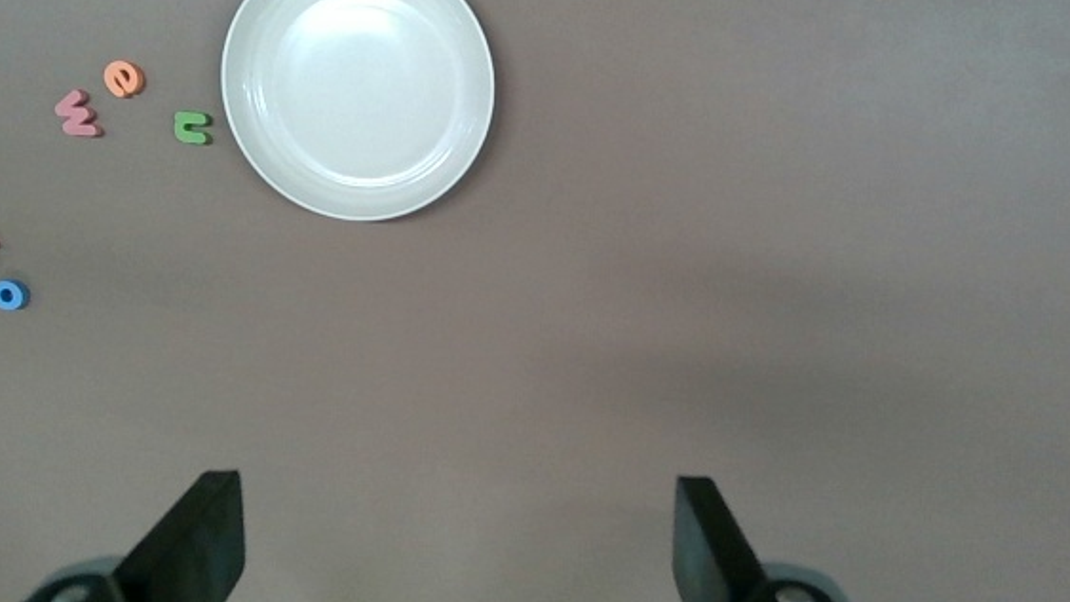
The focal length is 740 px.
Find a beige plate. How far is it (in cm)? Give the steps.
Location: (358, 84)
Opposite edges: (232, 20), (484, 146)
Span in the image = √((484 - 232)² + (146 - 20)²) = 282 px
Physical span ≈ 20.1 cm
Distance from the camera = focal length × physical span / span in the image = 740 × 20.1 / 282 = 52.7 cm
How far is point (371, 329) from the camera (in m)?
0.599
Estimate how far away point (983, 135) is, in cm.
56.5
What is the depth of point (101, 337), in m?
0.601
